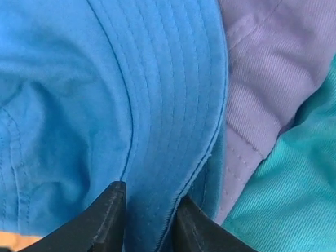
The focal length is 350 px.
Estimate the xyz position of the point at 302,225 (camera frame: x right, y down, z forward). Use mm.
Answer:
(50, 37, 132)

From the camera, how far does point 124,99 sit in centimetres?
14.7

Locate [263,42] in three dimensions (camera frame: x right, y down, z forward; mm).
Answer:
(34, -29, 129)

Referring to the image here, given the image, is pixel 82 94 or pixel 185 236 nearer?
pixel 185 236

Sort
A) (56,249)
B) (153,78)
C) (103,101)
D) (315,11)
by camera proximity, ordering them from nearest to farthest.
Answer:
(56,249)
(315,11)
(153,78)
(103,101)

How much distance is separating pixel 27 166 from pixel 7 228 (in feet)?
0.109

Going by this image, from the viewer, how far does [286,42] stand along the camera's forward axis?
4.85 inches

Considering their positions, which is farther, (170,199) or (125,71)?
(125,71)

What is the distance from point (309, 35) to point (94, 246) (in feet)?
0.306

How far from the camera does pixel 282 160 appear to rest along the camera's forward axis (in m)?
0.144

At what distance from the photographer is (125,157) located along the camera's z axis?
0.152m

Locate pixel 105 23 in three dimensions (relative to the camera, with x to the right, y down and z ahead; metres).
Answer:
(-0.025, -0.041, 0.142)

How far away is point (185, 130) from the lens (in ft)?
0.415

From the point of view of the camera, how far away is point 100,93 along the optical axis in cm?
16.0

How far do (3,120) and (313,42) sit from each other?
136 mm

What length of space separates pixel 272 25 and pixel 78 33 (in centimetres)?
7.7

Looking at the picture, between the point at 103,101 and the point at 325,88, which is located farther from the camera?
the point at 103,101

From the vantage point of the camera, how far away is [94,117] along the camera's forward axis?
0.544 ft

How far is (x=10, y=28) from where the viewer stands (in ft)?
0.510

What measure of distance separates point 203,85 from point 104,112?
0.183ft

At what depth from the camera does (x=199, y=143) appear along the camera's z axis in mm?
122

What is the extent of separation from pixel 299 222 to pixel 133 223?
0.063 metres

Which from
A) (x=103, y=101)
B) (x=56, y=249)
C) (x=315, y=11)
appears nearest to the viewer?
(x=56, y=249)
